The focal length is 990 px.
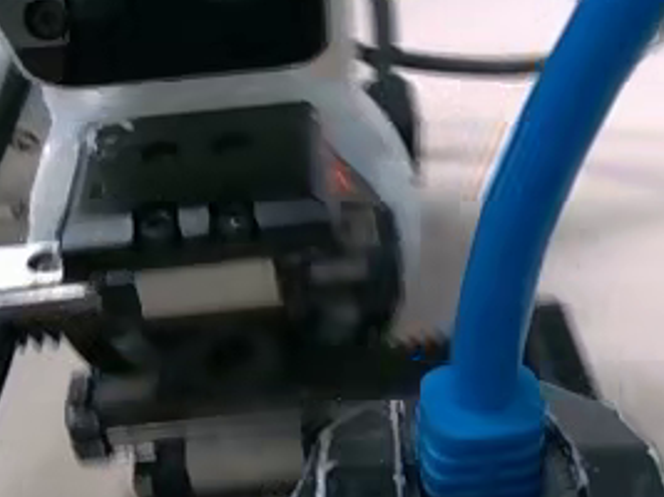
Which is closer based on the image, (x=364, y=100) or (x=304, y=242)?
(x=304, y=242)

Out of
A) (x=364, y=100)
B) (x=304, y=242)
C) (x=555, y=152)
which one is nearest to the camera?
(x=555, y=152)

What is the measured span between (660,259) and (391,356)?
94 millimetres

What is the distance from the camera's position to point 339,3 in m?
0.13

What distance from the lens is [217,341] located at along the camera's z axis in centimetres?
13.9

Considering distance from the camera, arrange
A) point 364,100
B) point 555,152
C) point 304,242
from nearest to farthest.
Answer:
point 555,152
point 304,242
point 364,100

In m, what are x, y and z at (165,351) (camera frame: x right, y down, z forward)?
(-0.023, 0.015, 0.139)

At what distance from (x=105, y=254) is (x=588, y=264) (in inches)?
4.63

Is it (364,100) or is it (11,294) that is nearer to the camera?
(11,294)

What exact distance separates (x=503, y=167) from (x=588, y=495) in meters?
0.03

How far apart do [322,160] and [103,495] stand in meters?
0.06

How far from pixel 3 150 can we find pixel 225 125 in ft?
0.26

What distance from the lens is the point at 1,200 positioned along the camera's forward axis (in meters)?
0.21

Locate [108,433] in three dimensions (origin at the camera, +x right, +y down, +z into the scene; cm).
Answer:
(-3.2, 2.7, 13.9)

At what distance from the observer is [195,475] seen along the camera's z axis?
14.7cm

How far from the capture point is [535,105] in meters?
0.07

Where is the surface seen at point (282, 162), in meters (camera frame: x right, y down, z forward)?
(-0.007, -0.011, 0.134)

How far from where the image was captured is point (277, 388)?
0.14 m

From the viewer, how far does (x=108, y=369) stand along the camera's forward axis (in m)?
0.14

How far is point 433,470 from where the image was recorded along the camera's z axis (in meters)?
0.07

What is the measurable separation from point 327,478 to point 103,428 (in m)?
0.07

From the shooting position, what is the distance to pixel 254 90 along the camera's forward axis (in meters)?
0.14

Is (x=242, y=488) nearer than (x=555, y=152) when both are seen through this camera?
No
